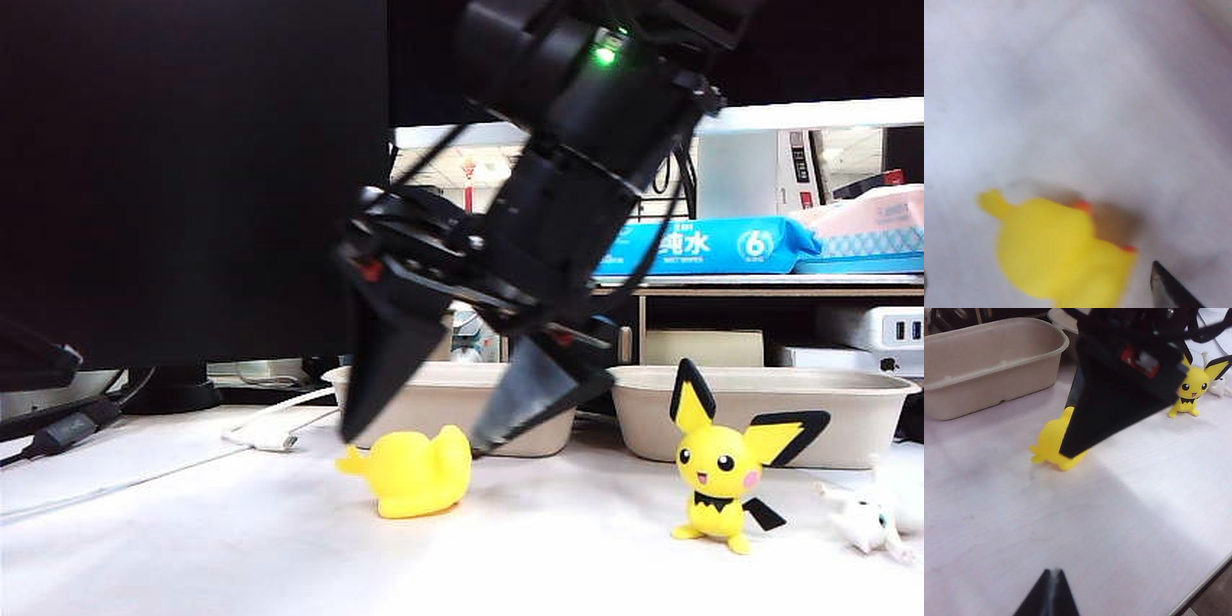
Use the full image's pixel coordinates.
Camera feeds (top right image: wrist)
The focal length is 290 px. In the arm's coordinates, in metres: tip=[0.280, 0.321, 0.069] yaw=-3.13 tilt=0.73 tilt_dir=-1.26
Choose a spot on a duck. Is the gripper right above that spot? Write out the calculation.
Duck: pixel (1055, 253)
Where the gripper would land: (1040, 265)
Offset right in the image ≈ 0.004 m
Offset up in the image ≈ 0.004 m
Image right, in the arm's axes = (cos(yaw), sin(yaw)) = (cos(-3.13), sin(-3.13)) = (-1.000, -0.012)
Image up, in the arm's axes = (-sin(yaw), cos(yaw)) = (0.012, -1.000)
Move = offset right * image right + offset up * image up = 0.004 * (-1.000, -0.012) + 0.004 * (0.012, -1.000) = (-0.004, -0.004) m
New position = tip + move = (0.280, 0.321) + (-0.004, -0.004) = (0.276, 0.317) m
Distance to move = sqrt((-0.004)^2 + (-0.004)^2) = 0.006 m
Lined up (within 0.02 m)? 0.006 < 0.02, so yes
